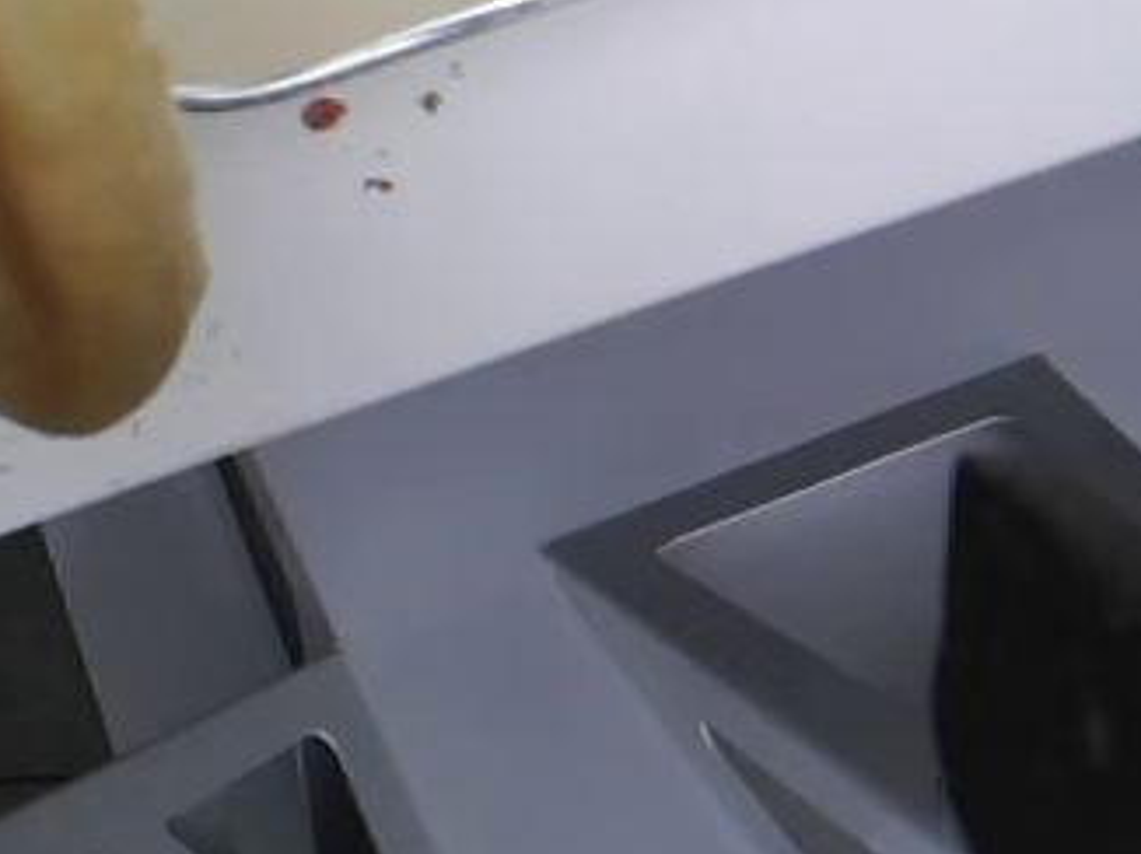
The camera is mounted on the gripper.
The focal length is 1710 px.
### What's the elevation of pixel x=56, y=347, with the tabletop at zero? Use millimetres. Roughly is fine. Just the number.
81

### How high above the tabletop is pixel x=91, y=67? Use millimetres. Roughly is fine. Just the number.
88

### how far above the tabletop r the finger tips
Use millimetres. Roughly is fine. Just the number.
115

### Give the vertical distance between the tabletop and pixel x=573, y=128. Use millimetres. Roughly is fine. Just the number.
0

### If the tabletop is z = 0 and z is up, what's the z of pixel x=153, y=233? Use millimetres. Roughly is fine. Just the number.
86

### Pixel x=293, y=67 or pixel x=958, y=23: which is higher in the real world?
pixel x=293, y=67

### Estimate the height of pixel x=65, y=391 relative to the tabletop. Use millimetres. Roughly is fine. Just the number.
78

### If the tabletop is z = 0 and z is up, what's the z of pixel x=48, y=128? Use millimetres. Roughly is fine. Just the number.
89

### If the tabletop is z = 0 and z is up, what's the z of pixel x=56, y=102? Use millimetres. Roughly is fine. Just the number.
89

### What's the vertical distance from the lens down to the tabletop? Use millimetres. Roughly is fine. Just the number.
210

